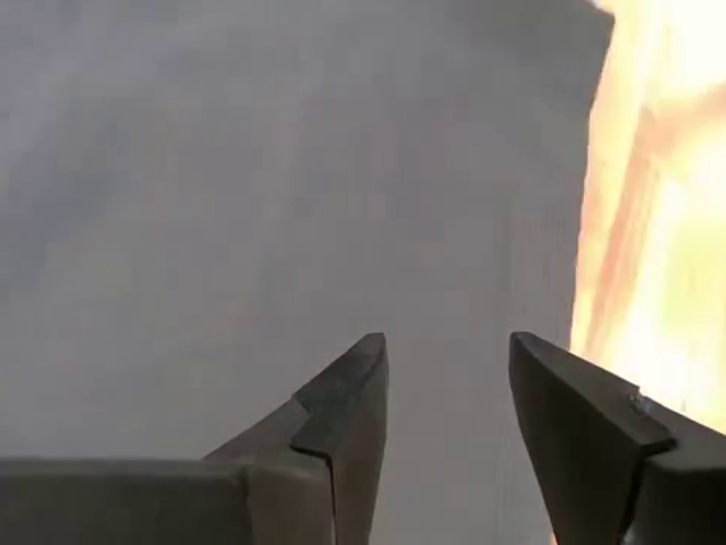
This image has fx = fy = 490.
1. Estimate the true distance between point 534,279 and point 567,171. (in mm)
72
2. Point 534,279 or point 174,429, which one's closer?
point 174,429
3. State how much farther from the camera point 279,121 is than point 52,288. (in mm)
43
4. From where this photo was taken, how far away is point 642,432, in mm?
61
